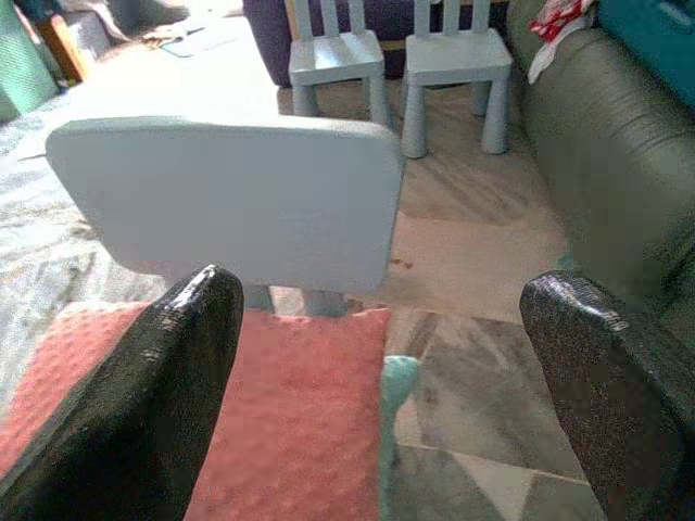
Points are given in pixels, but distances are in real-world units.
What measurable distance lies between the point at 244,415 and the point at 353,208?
0.703 feet

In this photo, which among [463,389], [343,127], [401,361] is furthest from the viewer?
[463,389]

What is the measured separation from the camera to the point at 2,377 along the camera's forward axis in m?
1.045

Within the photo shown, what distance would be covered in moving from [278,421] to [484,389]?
0.622 metres

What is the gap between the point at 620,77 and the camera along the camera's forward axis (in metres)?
0.831

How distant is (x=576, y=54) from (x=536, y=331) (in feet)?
3.543

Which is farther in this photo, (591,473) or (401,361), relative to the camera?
(401,361)

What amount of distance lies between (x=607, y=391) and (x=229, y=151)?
38.3 cm

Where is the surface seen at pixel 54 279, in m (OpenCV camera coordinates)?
(-0.847, 0.058, 1.258)

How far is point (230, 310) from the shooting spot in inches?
3.76

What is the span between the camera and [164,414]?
6.4 cm

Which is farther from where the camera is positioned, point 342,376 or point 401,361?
point 401,361

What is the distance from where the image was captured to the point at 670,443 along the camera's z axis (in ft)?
0.198

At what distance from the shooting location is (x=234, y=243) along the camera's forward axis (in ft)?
1.566

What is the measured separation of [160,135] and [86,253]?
1108 millimetres

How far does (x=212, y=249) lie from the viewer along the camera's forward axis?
491 mm

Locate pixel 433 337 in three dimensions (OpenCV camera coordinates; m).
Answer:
(0.184, 0.176, 1.001)

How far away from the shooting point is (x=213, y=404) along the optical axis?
84 millimetres

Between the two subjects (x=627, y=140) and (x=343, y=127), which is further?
(x=627, y=140)

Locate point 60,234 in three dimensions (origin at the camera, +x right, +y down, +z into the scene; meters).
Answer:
(-0.925, -0.076, 1.398)

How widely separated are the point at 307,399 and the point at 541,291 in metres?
0.357

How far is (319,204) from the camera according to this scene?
42.0cm

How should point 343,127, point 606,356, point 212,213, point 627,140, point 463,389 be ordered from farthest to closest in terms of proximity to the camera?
1. point 463,389
2. point 627,140
3. point 212,213
4. point 343,127
5. point 606,356
